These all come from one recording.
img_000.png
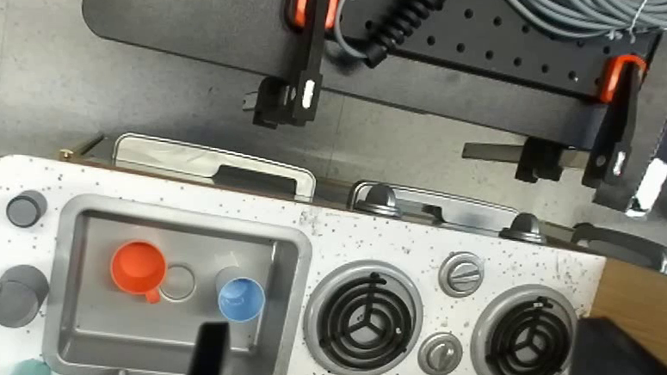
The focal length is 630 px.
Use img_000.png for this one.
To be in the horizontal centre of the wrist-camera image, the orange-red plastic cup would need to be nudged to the right.
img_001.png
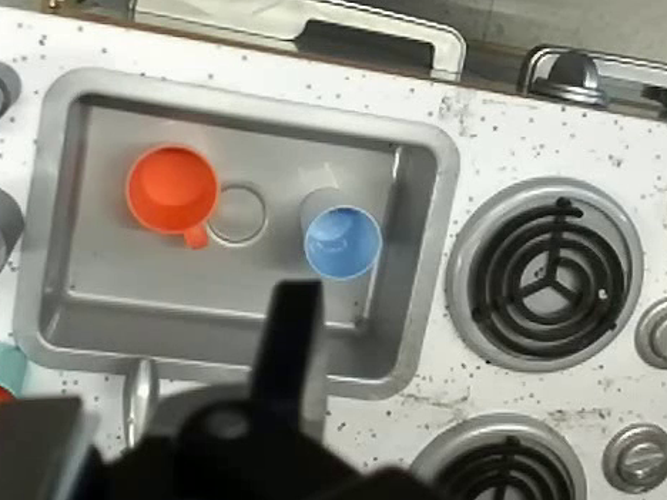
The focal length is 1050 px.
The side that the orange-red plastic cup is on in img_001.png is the left.
